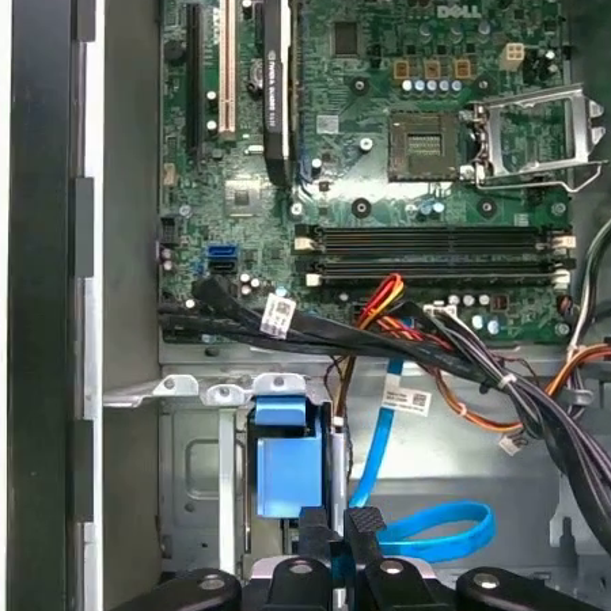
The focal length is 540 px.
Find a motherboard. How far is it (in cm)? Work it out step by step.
Position in the image: (330, 162)
Edges: (162, 168), (545, 168)
Size in pixels = 545 - 162 = 383 px
True size ≈ 22.2 cm
Distance from the camera = focal length × true size / size in pixels = 540 × 22.2 / 383 = 31.3 cm
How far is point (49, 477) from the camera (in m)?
0.161
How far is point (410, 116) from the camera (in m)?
0.323
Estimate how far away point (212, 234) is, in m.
0.321
